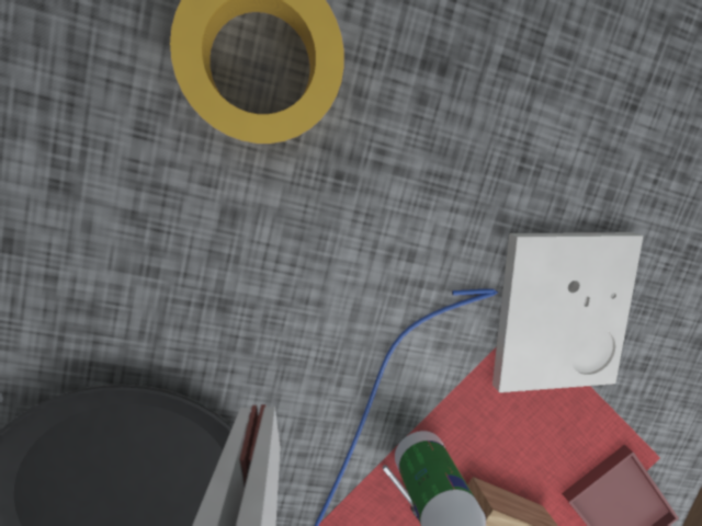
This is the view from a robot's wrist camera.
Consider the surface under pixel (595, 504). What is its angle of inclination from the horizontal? 0°
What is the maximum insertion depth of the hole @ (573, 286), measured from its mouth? 0.010 m
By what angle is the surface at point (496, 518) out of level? 1°
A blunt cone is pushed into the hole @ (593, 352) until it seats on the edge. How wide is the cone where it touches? 0.051 m
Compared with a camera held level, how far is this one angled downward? 72°
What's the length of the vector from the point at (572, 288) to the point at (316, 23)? 0.333 m
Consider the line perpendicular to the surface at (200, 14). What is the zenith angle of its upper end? 0°
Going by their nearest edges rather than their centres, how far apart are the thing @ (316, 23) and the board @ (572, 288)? 0.204 m
